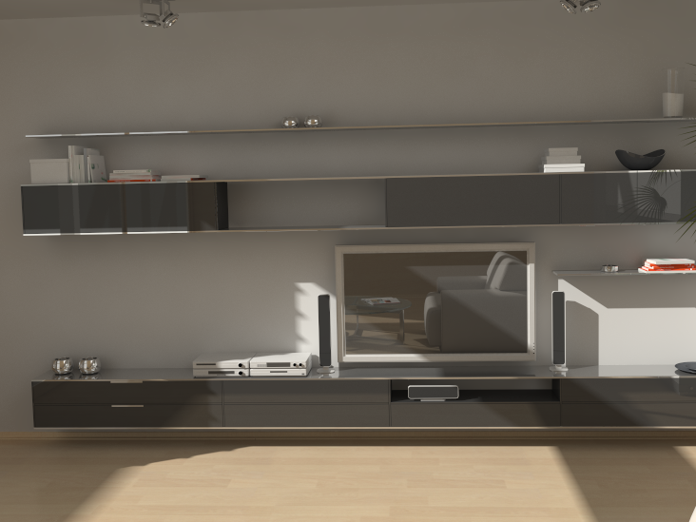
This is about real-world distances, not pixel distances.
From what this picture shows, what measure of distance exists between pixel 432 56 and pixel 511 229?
3.83 ft

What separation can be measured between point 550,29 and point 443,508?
2861 mm

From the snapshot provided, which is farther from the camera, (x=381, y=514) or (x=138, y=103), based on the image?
(x=138, y=103)

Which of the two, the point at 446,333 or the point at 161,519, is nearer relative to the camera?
the point at 161,519

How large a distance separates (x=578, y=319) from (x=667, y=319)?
0.54 m

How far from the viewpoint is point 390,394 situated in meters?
5.06

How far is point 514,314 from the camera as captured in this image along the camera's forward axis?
516 centimetres

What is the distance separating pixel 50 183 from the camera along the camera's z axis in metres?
5.11

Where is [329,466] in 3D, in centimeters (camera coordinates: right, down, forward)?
(-11, 118, 488)

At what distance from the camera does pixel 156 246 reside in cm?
539

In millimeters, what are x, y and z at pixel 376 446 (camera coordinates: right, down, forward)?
(174, 1145, 5225)

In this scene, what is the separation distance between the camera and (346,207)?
527cm

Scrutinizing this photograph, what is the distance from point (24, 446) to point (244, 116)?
99.3 inches

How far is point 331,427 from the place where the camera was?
16.7 feet

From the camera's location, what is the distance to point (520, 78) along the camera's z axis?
5108 mm

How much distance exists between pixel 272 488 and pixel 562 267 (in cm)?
219

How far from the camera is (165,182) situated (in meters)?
5.04

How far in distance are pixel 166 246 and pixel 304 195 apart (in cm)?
94

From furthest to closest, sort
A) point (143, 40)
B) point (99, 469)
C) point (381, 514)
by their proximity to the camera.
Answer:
point (143, 40), point (99, 469), point (381, 514)

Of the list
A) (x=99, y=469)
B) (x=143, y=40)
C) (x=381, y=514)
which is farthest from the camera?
(x=143, y=40)

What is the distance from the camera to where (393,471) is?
4.78 meters

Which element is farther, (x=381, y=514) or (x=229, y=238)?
(x=229, y=238)

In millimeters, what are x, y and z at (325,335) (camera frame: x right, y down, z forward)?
(-138, 457, 5216)
